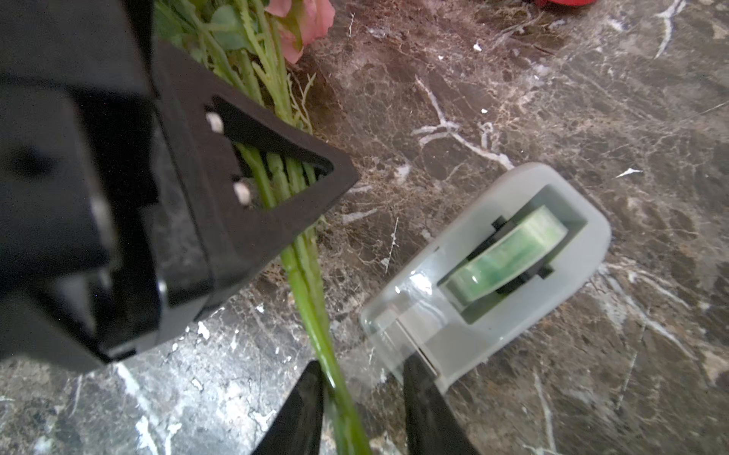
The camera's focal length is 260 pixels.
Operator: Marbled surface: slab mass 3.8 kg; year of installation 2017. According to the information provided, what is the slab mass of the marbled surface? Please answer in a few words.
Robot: 3.8 kg
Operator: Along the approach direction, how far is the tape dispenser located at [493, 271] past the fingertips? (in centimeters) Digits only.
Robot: 2.0
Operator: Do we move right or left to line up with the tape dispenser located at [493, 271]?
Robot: right
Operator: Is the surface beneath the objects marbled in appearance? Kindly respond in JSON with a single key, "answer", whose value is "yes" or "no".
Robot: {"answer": "yes"}
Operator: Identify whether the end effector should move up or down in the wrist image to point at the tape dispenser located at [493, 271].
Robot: up
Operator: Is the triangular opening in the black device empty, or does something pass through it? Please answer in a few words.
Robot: Green stems pass through it
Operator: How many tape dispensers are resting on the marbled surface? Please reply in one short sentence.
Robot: There is one tape dispenser.
